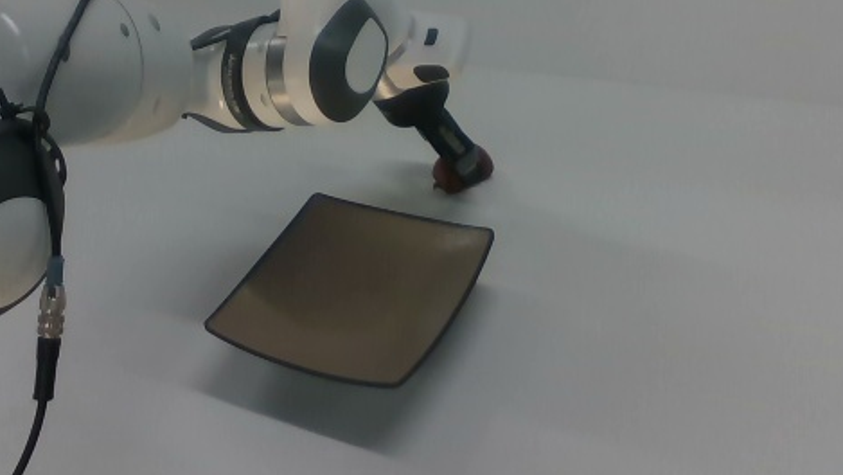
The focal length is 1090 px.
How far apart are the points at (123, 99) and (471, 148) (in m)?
0.458
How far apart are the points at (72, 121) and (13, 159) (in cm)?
8.5
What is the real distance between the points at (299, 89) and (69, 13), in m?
0.268
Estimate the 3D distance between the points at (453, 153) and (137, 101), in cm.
43.3
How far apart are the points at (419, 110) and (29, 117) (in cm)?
48.3
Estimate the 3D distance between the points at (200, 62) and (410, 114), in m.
0.227
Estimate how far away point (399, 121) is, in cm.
108.1
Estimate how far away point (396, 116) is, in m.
1.075
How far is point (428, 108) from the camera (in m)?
1.070
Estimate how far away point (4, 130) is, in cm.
62.9
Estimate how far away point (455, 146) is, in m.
1.083
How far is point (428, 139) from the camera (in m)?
1.113
